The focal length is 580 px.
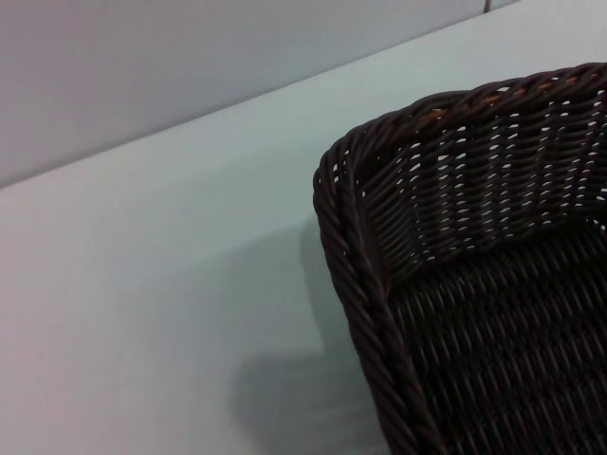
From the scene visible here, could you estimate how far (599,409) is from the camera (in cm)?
35.9

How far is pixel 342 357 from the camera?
1.331ft

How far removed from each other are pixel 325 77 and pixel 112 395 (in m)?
0.33

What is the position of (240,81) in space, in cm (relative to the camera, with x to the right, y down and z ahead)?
(-5.0, -13.3, 51.4)

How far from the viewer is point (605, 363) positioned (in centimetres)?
37.4

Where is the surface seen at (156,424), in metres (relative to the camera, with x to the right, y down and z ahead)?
(-0.094, 0.131, 0.392)

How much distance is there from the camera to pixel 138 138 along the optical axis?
20.91 inches

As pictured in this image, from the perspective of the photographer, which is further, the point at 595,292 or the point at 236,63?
the point at 236,63

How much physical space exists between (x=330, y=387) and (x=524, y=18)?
391 millimetres

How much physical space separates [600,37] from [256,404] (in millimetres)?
439

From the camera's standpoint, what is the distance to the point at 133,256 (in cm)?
46.6

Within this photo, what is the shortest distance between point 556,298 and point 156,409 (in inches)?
11.19

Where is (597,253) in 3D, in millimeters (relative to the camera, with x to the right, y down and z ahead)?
(214, 17, 417)

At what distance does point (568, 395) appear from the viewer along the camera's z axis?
36.4 centimetres

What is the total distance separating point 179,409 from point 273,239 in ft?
0.48

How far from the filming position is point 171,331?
0.43 metres

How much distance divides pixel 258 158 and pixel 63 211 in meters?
0.17

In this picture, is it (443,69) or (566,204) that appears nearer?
(566,204)

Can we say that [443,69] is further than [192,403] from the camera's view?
Yes

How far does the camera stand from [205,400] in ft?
1.31

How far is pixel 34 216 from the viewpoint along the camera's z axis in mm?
499
